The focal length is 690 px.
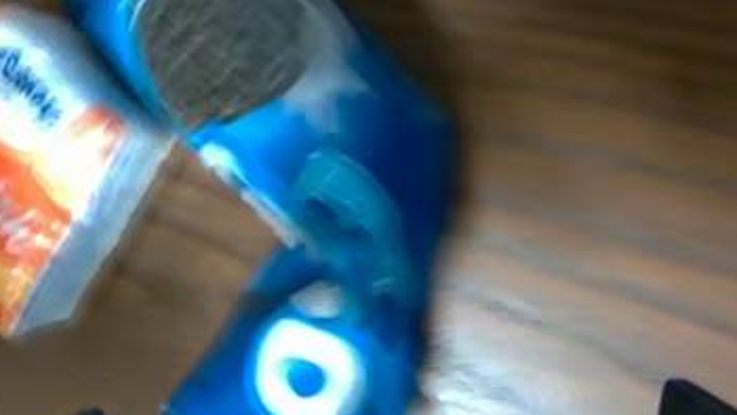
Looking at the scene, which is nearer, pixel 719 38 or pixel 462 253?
pixel 719 38

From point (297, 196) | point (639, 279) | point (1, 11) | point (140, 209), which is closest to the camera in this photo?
point (297, 196)

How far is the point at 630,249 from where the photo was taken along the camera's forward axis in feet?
0.501

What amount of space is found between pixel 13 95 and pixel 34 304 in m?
0.056

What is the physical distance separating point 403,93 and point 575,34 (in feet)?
0.135

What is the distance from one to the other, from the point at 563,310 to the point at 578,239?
0.68 inches

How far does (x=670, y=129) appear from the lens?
0.483 feet

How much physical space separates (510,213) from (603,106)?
32 mm

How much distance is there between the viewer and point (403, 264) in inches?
5.44

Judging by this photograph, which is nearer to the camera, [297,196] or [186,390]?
[297,196]

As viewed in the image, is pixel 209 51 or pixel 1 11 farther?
pixel 1 11

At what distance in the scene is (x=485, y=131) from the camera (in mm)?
161

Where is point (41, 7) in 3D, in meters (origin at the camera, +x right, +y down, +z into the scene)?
(-0.097, -0.059, 0.201)

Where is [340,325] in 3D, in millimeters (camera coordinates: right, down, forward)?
(-5, 23, 132)

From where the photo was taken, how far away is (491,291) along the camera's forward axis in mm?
164

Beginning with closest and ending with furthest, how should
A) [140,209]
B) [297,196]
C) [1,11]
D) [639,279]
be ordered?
[297,196] → [639,279] → [1,11] → [140,209]

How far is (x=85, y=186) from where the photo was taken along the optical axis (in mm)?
171

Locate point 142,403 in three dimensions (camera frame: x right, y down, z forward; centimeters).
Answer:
(-6.8, 5.9, 20.4)

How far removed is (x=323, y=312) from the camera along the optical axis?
0.131 metres

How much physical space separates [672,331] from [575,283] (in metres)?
0.023

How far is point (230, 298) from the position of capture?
0.189 meters

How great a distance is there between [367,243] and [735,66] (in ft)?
0.280

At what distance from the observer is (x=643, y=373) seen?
0.155m
